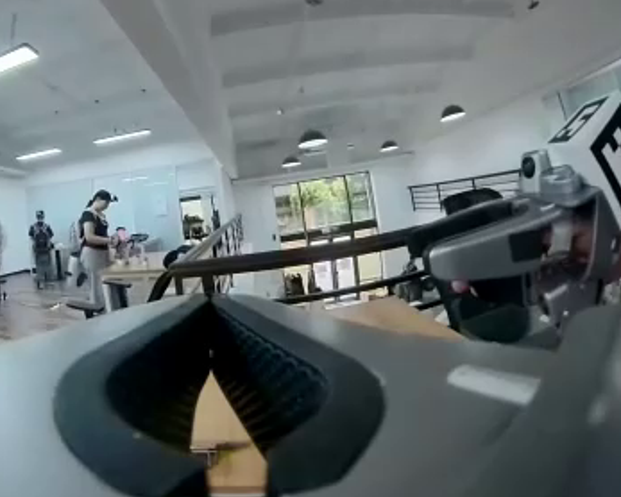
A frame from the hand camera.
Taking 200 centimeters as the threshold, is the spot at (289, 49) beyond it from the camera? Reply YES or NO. YES
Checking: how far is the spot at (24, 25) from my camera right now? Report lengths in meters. about 1.166 meters
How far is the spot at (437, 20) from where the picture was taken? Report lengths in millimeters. about 3813 millimeters
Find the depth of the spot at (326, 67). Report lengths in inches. about 180.1 inches
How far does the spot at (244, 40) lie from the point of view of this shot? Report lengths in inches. about 126.5 inches
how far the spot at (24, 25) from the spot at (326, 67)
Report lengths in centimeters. about 505.8 centimeters
